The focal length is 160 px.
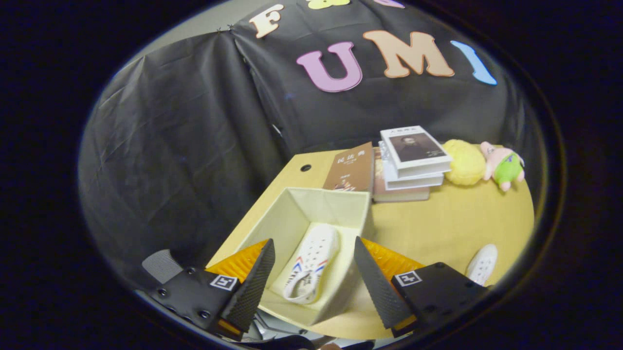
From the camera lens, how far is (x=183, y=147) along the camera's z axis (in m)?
0.536

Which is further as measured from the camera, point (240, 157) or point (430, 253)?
point (240, 157)

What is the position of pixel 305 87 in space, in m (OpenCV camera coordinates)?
(-0.052, -0.589, 0.734)

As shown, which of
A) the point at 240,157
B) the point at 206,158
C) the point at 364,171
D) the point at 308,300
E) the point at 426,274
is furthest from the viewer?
the point at 240,157

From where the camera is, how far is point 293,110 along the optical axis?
87.0 cm

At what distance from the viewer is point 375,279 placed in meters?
0.082

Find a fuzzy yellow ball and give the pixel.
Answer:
[465,163]

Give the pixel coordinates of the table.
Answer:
[452,223]

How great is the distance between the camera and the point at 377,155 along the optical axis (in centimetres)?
55.7

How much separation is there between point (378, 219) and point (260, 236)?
0.972 feet

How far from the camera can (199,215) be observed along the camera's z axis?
612 millimetres

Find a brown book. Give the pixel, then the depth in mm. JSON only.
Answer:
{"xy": [351, 168], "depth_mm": 512}

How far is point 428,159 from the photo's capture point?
33.8 centimetres

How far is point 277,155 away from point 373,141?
1.928ft

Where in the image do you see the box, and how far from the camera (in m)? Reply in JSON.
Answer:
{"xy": [311, 214], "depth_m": 0.405}

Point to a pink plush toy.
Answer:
(503, 165)

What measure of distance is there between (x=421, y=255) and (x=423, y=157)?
283 millimetres

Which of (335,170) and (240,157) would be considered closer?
(335,170)

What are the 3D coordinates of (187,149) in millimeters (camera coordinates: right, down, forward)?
(-598, -168, 557)

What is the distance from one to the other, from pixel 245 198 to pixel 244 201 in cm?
2.3

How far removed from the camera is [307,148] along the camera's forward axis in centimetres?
103.1

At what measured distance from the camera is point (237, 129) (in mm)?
776
